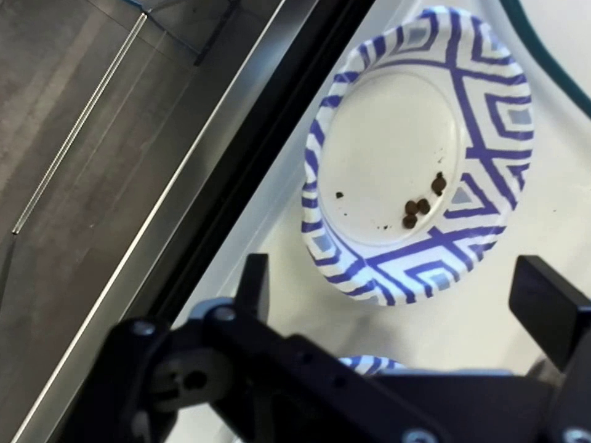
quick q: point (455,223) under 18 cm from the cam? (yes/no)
no
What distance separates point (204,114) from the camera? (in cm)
27.2 cm
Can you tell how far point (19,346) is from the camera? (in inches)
41.0 in
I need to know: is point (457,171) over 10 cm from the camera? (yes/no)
yes
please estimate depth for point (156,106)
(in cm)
99.8 cm
